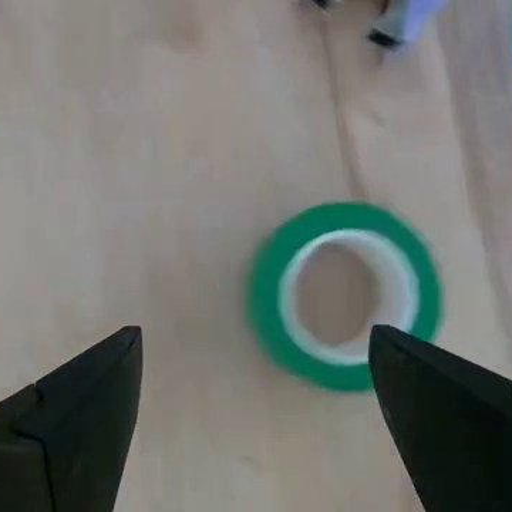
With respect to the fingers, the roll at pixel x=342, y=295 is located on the right.
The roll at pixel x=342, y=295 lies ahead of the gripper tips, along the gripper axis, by 57 millimeters.
